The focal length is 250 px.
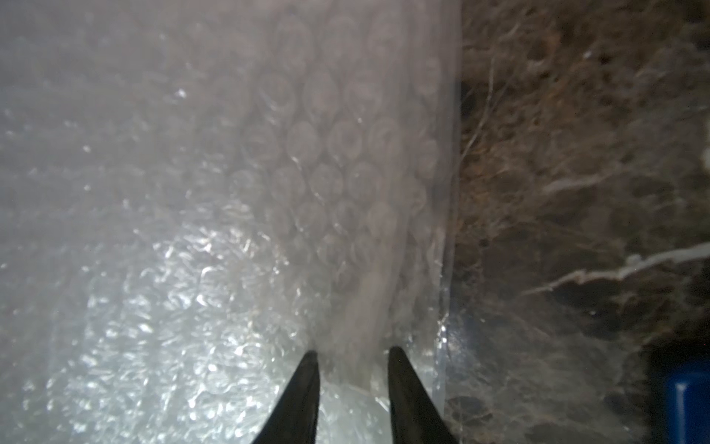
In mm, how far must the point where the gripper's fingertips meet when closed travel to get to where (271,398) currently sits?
44

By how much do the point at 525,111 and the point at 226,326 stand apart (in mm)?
127

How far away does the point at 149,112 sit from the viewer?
0.250 feet

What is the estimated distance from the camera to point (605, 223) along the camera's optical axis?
8.3 cm

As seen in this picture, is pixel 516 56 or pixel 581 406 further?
pixel 581 406

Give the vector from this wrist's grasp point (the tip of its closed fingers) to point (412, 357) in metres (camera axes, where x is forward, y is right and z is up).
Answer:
(0.004, 0.023, 0.000)

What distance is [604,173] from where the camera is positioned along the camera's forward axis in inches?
3.13

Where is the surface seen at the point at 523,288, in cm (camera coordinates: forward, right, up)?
(9.1, 6.2, -2.3)

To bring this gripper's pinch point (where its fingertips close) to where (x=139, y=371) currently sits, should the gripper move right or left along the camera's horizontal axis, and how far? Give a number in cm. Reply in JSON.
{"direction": "left", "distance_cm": 8.7}

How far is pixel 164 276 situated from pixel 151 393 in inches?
2.07

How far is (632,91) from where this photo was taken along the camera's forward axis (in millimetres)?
73

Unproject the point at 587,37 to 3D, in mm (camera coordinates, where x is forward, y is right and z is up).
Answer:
(71, 67, 49)

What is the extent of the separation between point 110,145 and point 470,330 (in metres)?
0.138

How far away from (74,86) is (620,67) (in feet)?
0.531

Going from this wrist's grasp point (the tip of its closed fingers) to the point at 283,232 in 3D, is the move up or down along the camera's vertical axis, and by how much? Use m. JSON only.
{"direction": "up", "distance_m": 0.047}

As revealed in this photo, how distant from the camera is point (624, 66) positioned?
7.2 cm

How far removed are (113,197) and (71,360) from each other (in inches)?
2.70

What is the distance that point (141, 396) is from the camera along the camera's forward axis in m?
0.104

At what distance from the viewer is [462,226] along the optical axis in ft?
0.284

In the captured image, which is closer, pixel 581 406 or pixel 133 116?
pixel 133 116

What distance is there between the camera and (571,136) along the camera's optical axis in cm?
7.7

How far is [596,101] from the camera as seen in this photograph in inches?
2.94

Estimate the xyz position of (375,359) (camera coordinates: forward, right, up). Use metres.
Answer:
(0.099, 0.009, -0.052)
